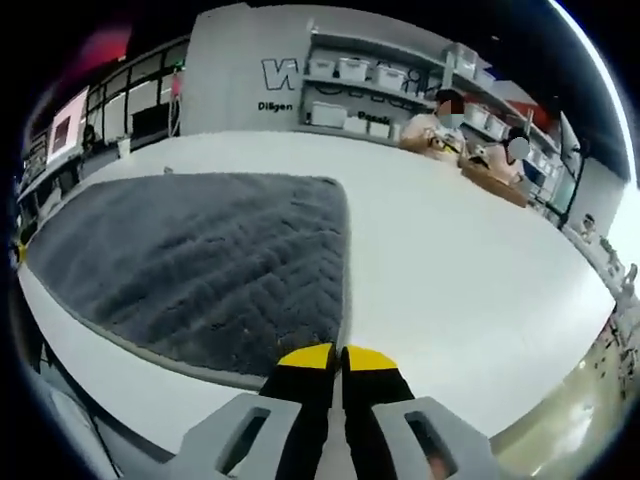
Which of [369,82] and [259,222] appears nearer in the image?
[259,222]

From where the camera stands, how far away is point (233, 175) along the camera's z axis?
0.332 m

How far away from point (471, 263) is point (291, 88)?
2838 millimetres

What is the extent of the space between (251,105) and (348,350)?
2.977 meters

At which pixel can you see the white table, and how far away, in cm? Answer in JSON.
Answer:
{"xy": [470, 270], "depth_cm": 21.6}

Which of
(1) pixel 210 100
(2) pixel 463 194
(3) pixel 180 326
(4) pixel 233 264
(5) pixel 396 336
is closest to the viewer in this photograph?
(3) pixel 180 326

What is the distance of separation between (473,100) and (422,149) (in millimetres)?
2319

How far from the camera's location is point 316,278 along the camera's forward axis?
0.164 meters

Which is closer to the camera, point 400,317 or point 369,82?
point 400,317

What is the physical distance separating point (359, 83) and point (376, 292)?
2.231 metres

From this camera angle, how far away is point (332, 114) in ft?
6.620

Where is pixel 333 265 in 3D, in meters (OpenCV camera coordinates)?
(0.002, 0.015, 0.180)

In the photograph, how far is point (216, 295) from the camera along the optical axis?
13.5 centimetres

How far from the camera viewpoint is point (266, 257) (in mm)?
176

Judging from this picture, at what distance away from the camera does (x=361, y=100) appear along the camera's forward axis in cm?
222.5

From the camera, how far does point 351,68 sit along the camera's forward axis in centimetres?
151.5

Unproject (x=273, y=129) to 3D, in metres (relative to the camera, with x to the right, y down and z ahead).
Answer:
(-0.749, -1.552, 2.386)

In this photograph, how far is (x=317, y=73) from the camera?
1.665 meters
